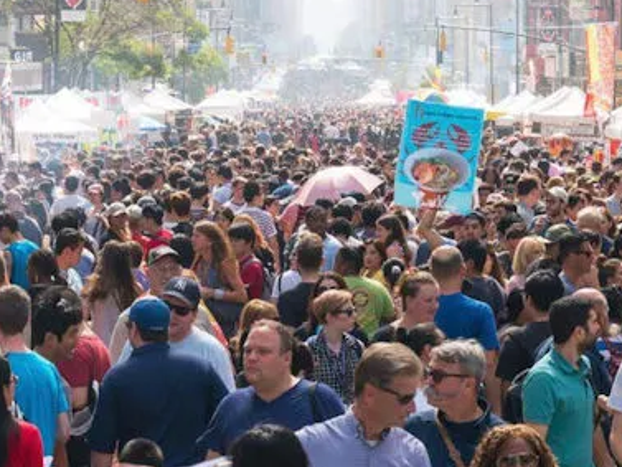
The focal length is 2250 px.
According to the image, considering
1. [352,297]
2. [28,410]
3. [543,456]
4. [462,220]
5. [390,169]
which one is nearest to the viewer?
[543,456]

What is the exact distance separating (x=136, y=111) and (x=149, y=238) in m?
41.7

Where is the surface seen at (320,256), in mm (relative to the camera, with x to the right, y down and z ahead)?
(57, 134, 13048)

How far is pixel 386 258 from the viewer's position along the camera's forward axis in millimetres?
14539

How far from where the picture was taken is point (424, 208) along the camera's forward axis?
18.0 m

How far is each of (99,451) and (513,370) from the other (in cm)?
224

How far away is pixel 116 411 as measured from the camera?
879cm

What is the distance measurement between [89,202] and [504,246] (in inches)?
324

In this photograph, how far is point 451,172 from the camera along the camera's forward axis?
18282 millimetres

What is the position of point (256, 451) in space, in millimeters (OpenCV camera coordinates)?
(-139, 556, 5742)

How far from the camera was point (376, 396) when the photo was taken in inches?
265

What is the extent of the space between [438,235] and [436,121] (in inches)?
88.4

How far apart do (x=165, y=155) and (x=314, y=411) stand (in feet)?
102

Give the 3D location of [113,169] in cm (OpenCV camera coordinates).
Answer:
(-317, -103, 3611)

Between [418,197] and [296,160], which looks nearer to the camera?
[418,197]

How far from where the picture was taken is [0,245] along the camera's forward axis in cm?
1493

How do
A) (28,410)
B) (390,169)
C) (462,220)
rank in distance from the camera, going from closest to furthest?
(28,410)
(462,220)
(390,169)

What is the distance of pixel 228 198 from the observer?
23.4 m

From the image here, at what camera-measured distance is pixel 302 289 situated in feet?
41.9

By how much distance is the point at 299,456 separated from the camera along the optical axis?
5.78m

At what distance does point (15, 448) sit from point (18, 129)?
32231mm

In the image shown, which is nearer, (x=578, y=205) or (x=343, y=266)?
(x=343, y=266)

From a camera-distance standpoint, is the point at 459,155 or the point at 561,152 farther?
the point at 561,152
